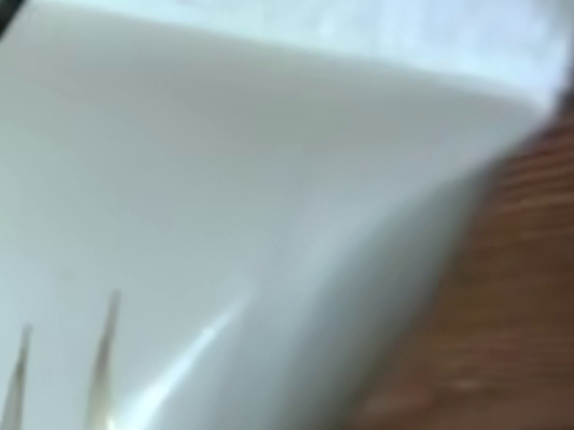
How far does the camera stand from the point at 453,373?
312 mm

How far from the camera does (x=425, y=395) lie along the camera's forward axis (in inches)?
12.72

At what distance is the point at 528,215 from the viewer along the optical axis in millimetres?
271

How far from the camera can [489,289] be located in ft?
0.952

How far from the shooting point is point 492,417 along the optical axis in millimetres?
309

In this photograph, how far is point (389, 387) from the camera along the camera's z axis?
0.333 meters
